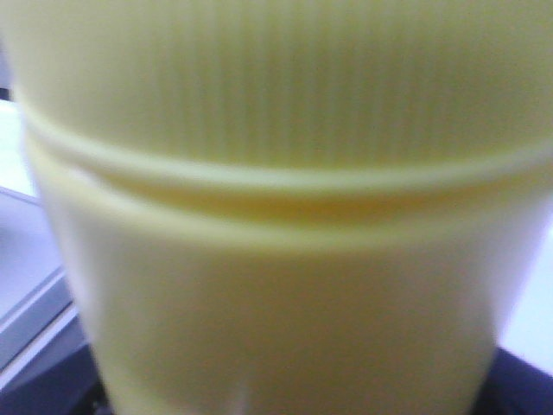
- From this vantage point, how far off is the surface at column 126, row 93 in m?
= 0.185
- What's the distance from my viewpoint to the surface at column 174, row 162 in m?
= 0.180
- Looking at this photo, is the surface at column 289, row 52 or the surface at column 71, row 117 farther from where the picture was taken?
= surface at column 71, row 117
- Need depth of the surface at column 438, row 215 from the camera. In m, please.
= 0.183
